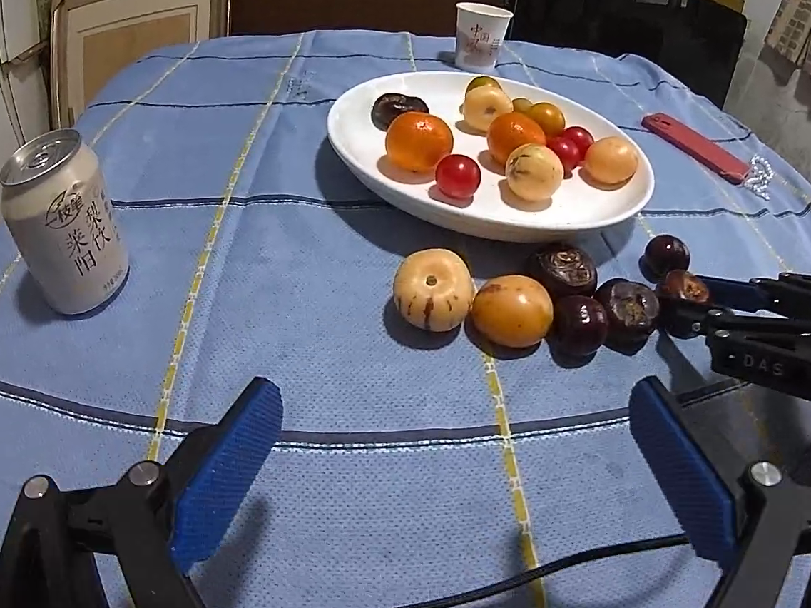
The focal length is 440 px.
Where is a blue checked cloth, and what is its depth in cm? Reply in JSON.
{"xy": [383, 498], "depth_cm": 15.7}
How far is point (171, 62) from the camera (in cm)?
45.1
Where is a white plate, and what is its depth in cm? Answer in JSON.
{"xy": [577, 208], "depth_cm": 31.4}
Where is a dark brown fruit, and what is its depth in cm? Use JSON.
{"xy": [565, 270], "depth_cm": 24.1}
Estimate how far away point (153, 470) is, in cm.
6.3
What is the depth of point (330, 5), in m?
1.10
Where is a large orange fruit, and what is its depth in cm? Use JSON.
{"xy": [419, 140], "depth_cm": 28.5}
